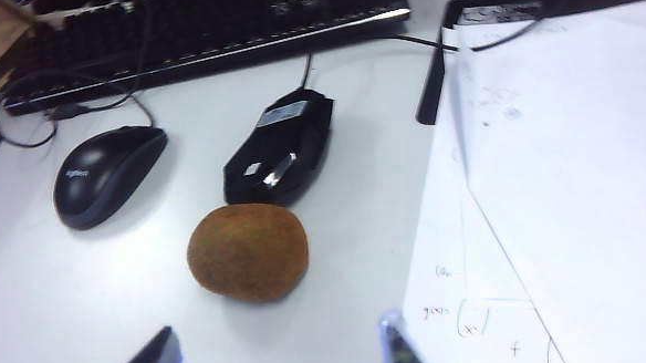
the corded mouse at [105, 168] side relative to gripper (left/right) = left
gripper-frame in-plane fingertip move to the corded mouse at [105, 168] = left 6.5 inches; down 5.6 inches
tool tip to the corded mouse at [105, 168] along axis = 9.9 inches
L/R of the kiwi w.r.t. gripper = left
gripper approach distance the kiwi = 5.7 inches
